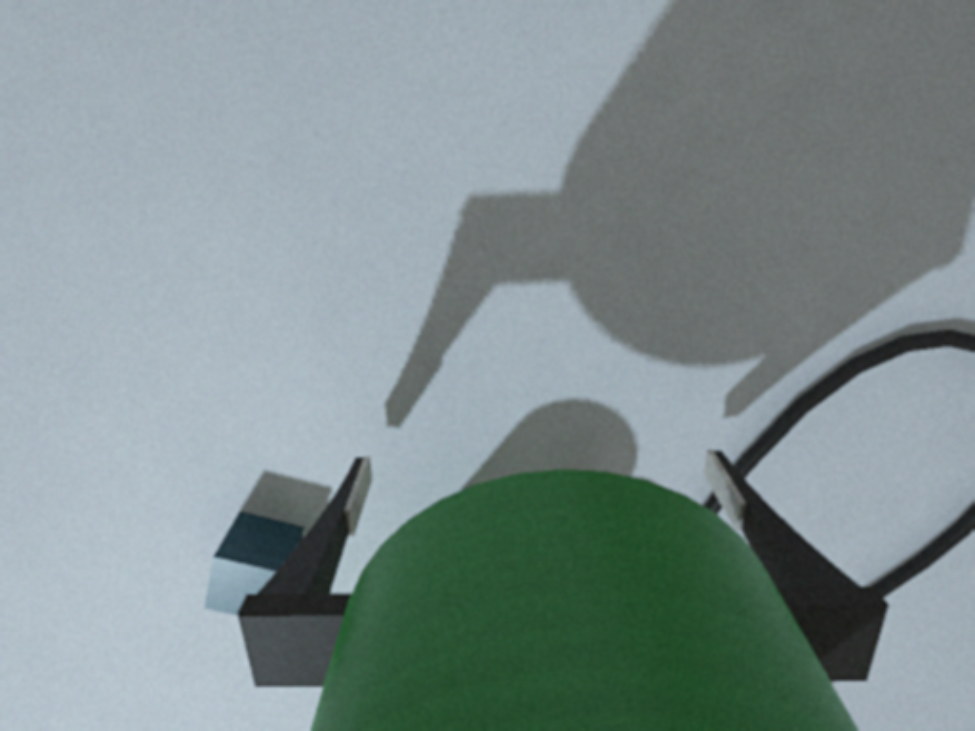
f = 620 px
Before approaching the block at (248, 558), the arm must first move 3.5 in left and 1.2 in down.
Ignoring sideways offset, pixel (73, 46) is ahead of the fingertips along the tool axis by 0.3 in.
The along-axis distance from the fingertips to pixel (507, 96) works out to 0.4 in.
